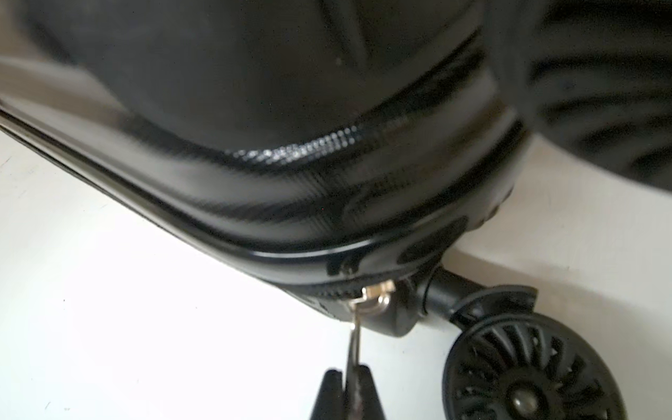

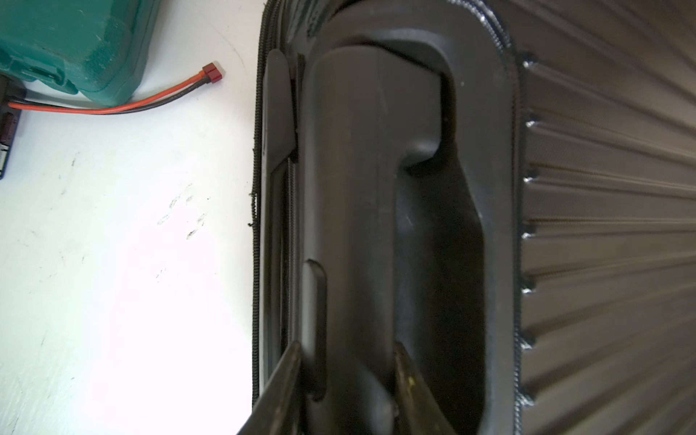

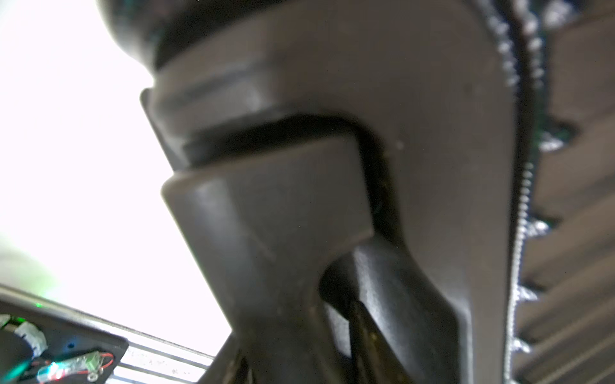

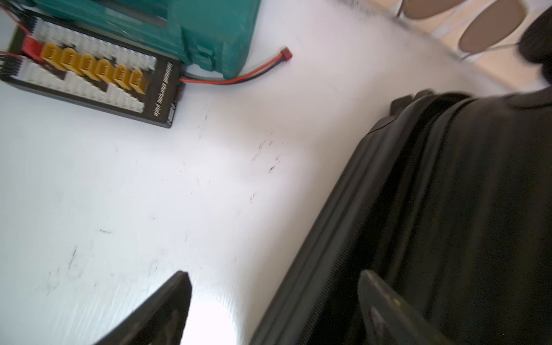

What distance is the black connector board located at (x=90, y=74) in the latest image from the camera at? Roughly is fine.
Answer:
18 centimetres.
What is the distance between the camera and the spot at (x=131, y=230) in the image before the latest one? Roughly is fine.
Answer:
22 centimetres.
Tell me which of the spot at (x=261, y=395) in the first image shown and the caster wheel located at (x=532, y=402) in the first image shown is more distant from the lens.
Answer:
The spot at (x=261, y=395) in the first image shown.
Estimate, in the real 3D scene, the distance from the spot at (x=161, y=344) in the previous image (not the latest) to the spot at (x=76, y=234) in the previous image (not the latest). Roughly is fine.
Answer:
16 centimetres.
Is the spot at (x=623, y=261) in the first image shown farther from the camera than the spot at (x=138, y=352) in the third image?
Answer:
No.
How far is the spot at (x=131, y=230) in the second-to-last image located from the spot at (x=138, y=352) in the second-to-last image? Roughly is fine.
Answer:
15 centimetres.
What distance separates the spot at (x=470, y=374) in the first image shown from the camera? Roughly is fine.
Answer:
14 centimetres.
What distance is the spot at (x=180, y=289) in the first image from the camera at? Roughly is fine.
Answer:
24 centimetres.
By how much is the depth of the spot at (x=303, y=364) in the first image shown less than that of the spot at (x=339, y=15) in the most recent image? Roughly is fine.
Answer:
10 centimetres.
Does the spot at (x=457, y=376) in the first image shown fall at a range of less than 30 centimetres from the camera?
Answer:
Yes.
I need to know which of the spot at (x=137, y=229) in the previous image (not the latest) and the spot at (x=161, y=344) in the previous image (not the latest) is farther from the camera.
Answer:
The spot at (x=161, y=344) in the previous image (not the latest).
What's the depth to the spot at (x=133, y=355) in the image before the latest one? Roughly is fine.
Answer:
26 centimetres.
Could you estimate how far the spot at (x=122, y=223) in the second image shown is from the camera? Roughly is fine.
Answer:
20 centimetres.
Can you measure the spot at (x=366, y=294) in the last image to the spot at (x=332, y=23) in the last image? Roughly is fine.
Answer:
33 centimetres.
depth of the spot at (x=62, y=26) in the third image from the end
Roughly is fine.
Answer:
15 centimetres.
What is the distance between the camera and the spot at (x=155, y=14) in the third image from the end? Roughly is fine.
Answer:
20 centimetres.
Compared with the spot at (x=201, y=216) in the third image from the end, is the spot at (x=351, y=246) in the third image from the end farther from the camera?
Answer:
No.
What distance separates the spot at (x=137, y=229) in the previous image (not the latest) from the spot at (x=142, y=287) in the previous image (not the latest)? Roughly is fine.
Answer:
7 centimetres.
